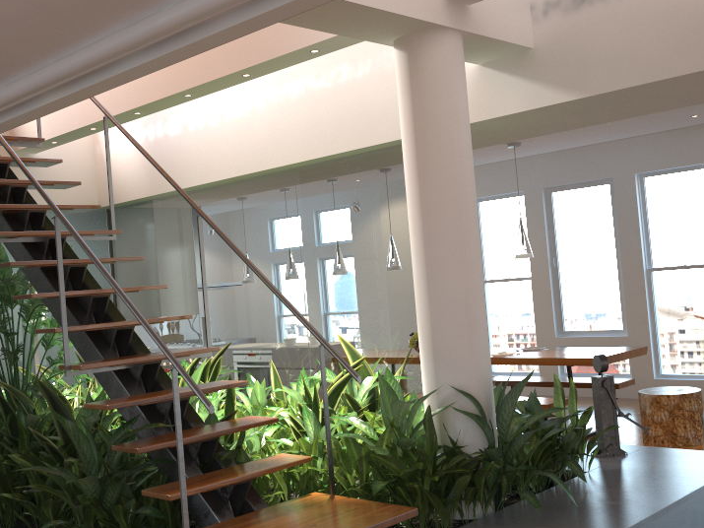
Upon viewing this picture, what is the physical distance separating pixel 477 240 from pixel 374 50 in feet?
5.71

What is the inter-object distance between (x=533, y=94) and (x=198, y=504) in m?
2.63

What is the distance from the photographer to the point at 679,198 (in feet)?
29.5

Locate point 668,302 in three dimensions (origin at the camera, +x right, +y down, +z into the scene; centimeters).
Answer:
(323, 40, 908)

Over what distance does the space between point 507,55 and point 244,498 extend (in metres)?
2.63

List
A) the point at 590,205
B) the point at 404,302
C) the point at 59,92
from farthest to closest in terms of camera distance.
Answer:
1. the point at 590,205
2. the point at 404,302
3. the point at 59,92

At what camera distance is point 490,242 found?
34.6 feet

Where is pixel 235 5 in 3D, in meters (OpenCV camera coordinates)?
(-0.34, -0.76, 2.54)

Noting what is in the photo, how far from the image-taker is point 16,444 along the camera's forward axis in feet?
16.0

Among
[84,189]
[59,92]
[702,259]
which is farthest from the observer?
[702,259]

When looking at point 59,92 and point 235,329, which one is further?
point 235,329

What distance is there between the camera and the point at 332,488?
12.5ft

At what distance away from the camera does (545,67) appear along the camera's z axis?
4503mm

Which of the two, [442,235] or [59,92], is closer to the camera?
[59,92]

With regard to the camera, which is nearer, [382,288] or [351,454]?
[351,454]

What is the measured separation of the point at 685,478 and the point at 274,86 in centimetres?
347

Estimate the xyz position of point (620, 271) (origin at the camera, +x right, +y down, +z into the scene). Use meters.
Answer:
(2.84, 0.08, 9.38)

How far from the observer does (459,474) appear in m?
3.88

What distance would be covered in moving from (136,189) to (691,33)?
14.7 feet

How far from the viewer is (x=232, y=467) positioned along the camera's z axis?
12.4ft

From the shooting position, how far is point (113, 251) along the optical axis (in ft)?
24.8

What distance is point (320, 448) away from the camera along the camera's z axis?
4.37m

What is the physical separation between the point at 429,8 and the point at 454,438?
76.3 inches
